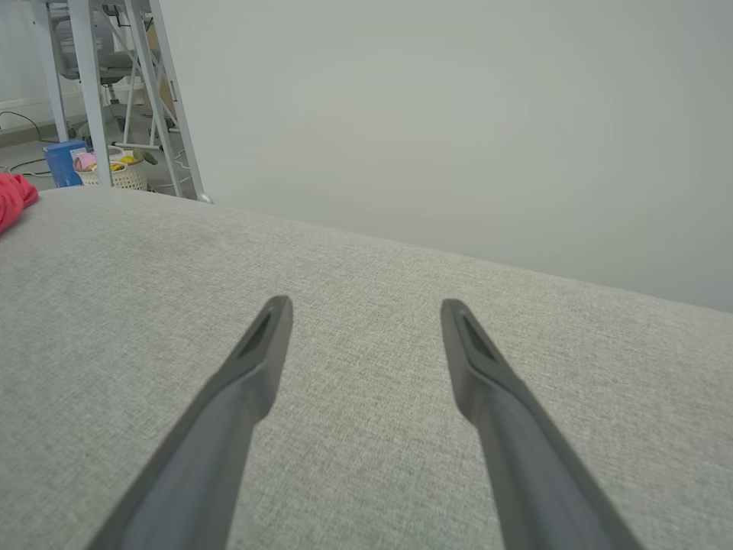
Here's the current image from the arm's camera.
Does the photo show a pale wall? Yes
Locate a blue box and estimate the distance from the camera (centimeters). Not visible? Then just say "absent". (62, 161), 142.2 centimetres
Of point (19, 383) and point (602, 179), which lies nearer to the camera? Point (19, 383)
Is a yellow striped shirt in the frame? No
